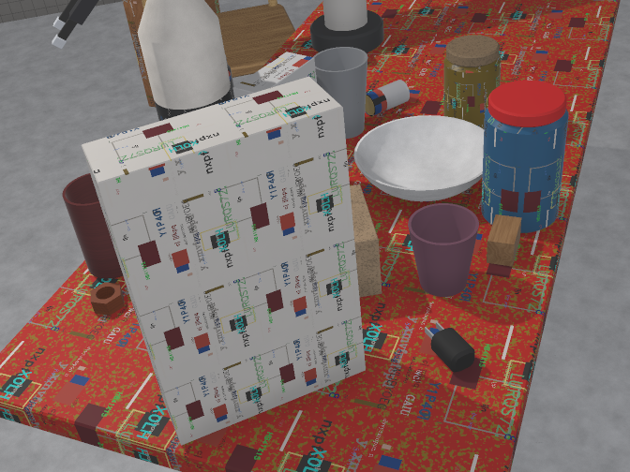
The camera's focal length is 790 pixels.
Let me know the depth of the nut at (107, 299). 833 mm
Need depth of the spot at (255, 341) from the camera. 662 mm
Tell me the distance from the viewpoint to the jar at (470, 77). 976 mm
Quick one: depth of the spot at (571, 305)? 1946 mm
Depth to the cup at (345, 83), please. 1017 mm
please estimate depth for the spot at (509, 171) 830 mm
